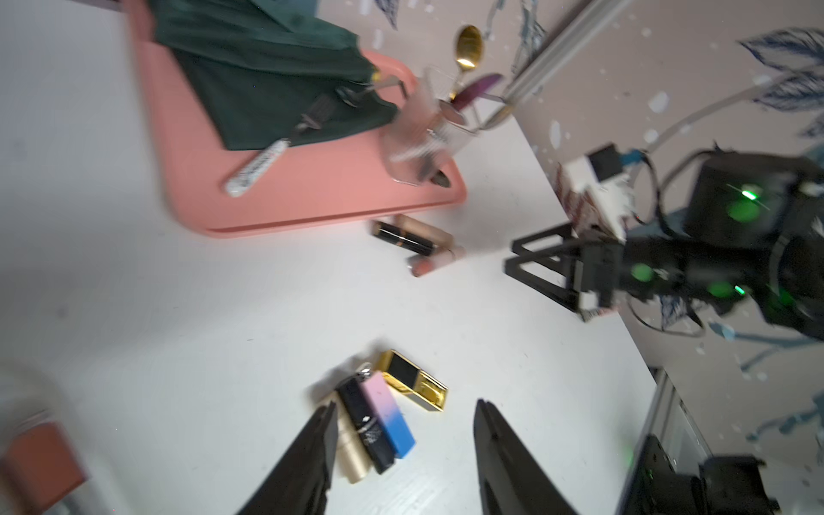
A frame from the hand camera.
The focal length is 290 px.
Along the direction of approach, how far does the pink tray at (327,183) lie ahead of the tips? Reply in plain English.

Along the gripper's pointing direction, the pink tray at (327,183) lies ahead of the fingertips by 10.6 in.

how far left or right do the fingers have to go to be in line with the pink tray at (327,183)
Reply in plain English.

To be in line with the pink tray at (327,183), the fingertips should slide 3.6 in left.

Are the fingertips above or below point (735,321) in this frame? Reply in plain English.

The fingertips appear below point (735,321) in the frame.

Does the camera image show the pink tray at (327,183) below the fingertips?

No.

